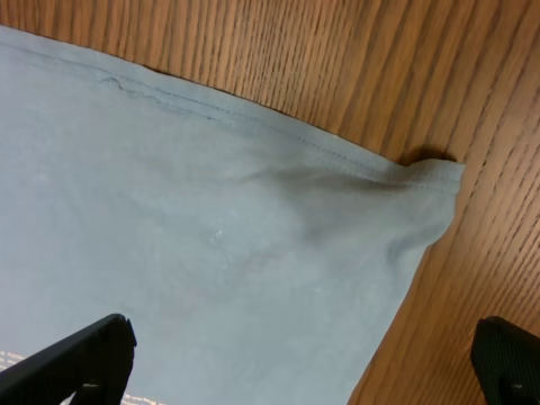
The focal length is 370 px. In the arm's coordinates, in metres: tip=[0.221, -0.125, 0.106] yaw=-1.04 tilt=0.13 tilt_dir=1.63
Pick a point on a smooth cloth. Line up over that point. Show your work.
Smooth cloth: at (154, 203)
Where the gripper would land: (327, 189)
Gap right in the image ≈ -0.103 m
Gap up in the image ≈ -0.014 m
Image right, in the arm's axes = (cos(yaw), sin(yaw)) = (cos(-1.04), sin(-1.04)) = (0.506, -0.862)
Image up, in the arm's axes = (-sin(yaw), cos(yaw)) = (0.862, 0.506)
Move = gap right × image right + gap up × image up = -0.103 × (0.506, -0.862) + (-0.014) × (0.862, 0.506) = (-0.064, 0.082) m
New position = tip + move = (0.221, -0.125) + (-0.064, 0.082) = (0.157, -0.043) m
Length of the move = √((-0.064)² + 0.082²) = 0.104 m
Lined up to begin with (within 0.02 m)? 0.104 ≥ 0.02, so no
